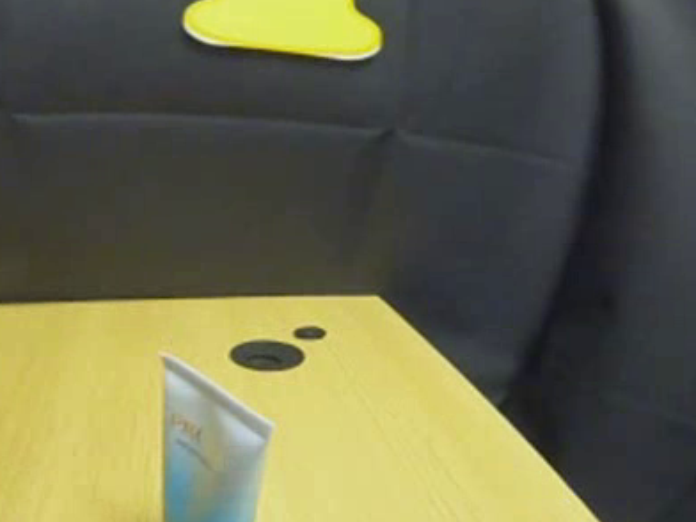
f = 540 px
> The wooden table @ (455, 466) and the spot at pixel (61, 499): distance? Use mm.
Around 210 millimeters, point to point.
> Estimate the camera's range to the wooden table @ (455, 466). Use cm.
The camera is 27.9 centimeters from the wooden table @ (455, 466).
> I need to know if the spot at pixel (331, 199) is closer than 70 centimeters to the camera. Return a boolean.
true
